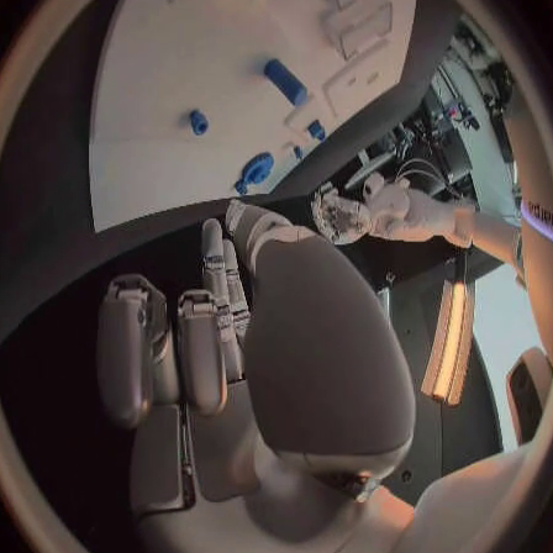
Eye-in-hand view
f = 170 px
The range from the camera to point (238, 167) is 239 mm.
The z-distance from the camera to point (348, 132) is 349 mm.
From where the picture was taken, point (131, 177) is about 112 mm away.
